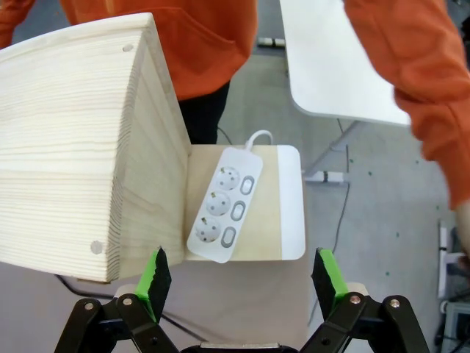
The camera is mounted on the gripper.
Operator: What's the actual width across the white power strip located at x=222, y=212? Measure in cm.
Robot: 7.0 centimeters
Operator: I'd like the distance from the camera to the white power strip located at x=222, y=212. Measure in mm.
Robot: 394 millimeters
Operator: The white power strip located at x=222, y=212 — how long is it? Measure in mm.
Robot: 179 millimeters
